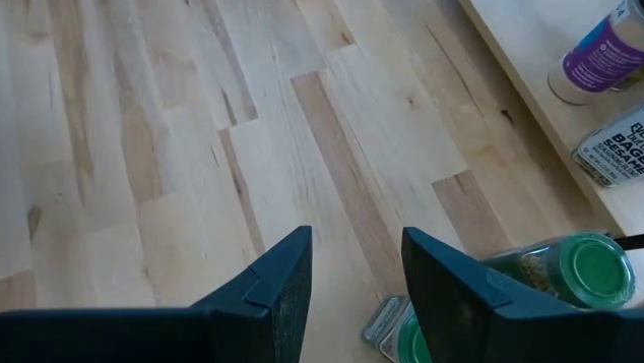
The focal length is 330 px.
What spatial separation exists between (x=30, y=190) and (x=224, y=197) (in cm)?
17.4

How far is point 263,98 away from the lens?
0.34m

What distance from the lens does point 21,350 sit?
36mm

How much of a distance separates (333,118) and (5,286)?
1.036ft

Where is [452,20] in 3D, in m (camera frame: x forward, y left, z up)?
(0.386, -0.155, 0.190)

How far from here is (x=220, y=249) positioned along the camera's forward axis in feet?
0.94

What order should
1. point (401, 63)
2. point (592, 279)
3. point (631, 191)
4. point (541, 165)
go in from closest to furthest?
point (592, 279) → point (631, 191) → point (541, 165) → point (401, 63)

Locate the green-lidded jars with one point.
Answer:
[581,265]

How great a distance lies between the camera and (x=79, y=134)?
1.048 feet

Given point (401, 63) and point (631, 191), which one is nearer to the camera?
point (631, 191)

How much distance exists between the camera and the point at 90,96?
0.33m

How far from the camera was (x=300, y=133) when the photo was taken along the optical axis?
12.92 inches

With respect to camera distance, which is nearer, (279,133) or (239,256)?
(239,256)

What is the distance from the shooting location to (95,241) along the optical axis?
0.937ft

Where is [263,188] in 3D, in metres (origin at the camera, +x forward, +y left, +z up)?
(0.307, 0.054, -0.007)

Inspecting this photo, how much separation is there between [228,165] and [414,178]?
0.18m

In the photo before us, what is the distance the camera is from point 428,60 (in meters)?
0.36
